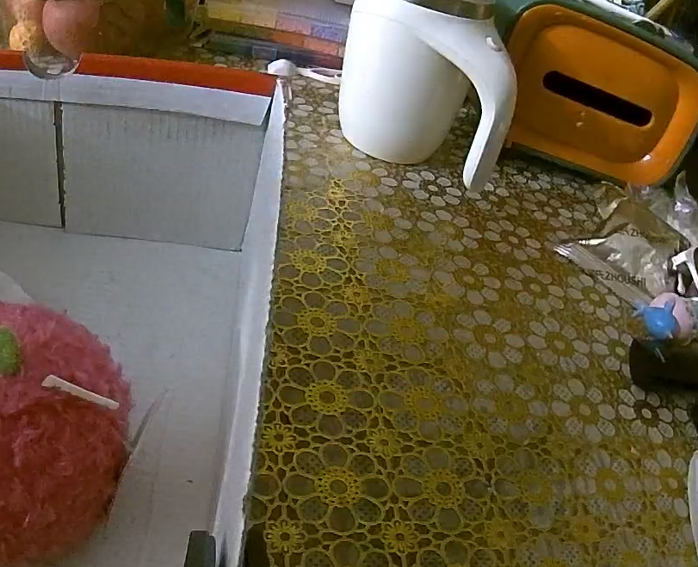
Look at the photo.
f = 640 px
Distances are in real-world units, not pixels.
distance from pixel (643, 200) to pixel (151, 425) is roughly 15.9 in
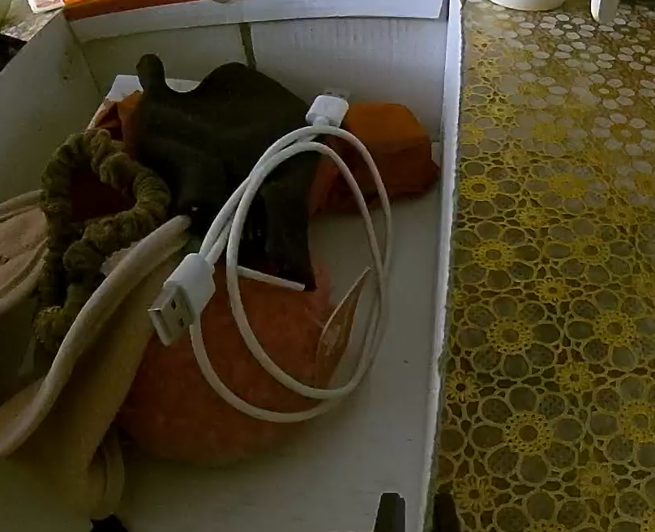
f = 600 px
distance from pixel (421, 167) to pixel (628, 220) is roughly 4.3 in
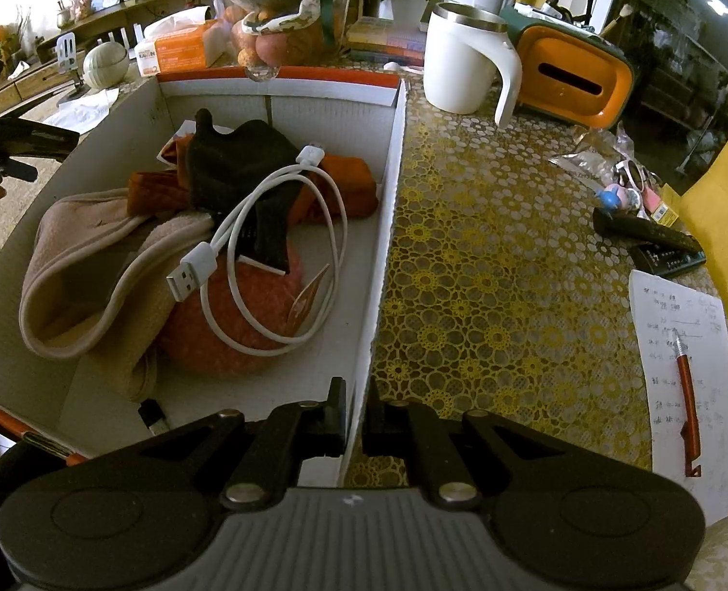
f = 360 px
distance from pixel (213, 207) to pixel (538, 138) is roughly 15.8 in
